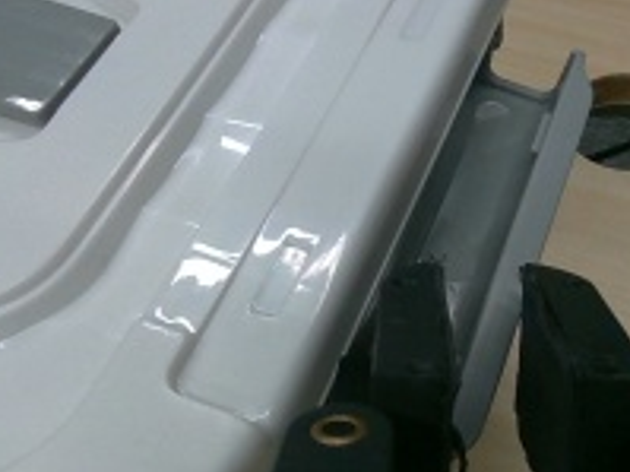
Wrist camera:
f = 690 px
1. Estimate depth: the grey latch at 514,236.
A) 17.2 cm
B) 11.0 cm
B) 11.0 cm
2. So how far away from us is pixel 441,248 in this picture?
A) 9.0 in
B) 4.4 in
B) 4.4 in
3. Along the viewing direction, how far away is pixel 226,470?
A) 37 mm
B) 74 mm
B) 74 mm
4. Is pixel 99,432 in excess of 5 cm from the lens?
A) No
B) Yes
B) Yes
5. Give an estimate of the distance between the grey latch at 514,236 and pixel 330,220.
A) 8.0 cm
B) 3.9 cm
B) 3.9 cm
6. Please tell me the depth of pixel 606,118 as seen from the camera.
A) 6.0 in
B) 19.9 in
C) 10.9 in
C) 10.9 in
